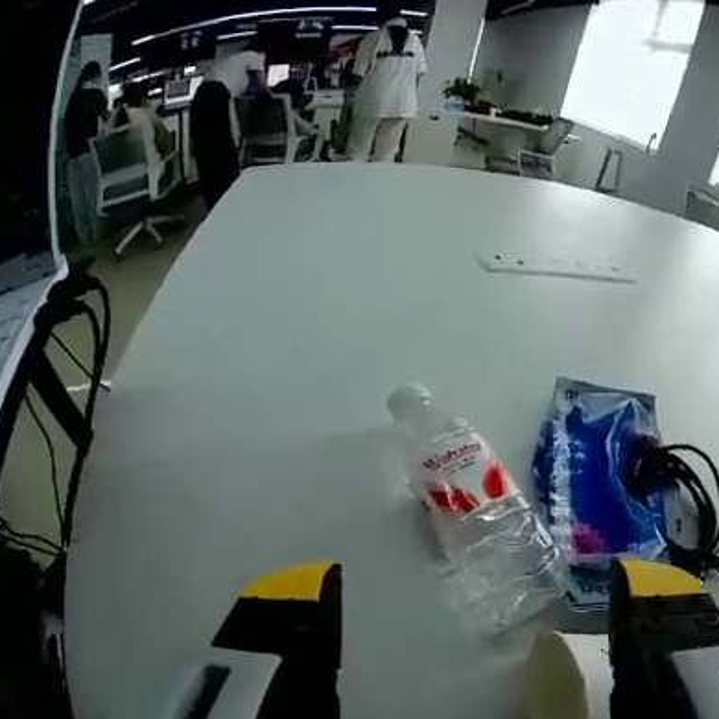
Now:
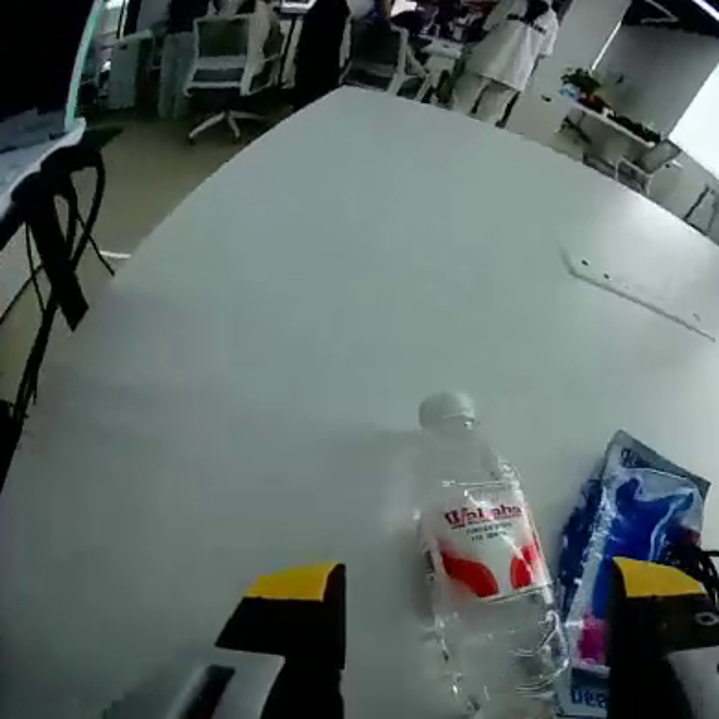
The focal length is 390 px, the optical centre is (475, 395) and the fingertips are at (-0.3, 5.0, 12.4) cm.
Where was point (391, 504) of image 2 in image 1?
[387, 483]
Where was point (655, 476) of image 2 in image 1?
[593, 399]
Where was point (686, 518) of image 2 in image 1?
[638, 427]
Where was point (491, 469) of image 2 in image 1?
[450, 426]
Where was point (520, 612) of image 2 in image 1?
[505, 521]
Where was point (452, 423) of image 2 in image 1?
[412, 405]
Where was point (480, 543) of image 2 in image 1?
[455, 474]
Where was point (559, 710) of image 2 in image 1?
[573, 601]
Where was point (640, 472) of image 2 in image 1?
[580, 400]
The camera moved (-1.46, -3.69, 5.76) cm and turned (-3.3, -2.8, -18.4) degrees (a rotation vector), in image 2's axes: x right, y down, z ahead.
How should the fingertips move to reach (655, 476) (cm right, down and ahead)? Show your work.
In image 1: (593, 399)
Lens distortion: too large to triangulate
Depth ≈ 23.8 cm
Right of the camera ≈ 12.1 cm
Down from the camera ≈ 5.5 cm
From the fingertips = (right, down, depth) − fingertips = (12.1, 5.5, 23.8) − (-0.3, 5.0, 12.4) = (12.4, 0.5, 11.4) cm
If I closed now, would that point be between the fingertips? no
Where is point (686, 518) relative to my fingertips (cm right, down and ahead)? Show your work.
In image 1: (638, 427)
Lens distortion: too large to triangulate
Depth ≈ 24.1 cm
Right of the camera ≈ 15.2 cm
Down from the camera ≈ 8.9 cm
From the fingertips = (right, down, depth) − fingertips = (15.2, 8.9, 24.1) − (-0.3, 5.0, 12.4) = (15.5, 3.9, 11.7) cm
If I closed now, would that point be between the fingertips? no
